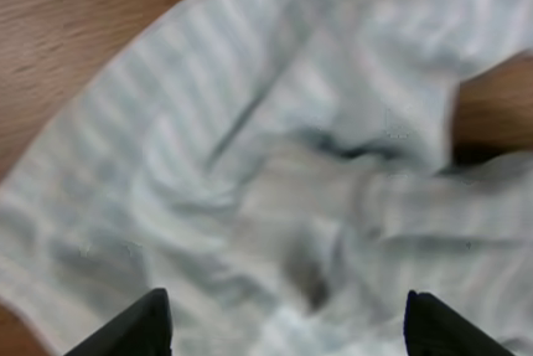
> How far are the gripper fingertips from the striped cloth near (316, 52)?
The gap is 7.6 cm.
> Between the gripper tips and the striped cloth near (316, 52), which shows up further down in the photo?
In the photo, the gripper tips appear further down.
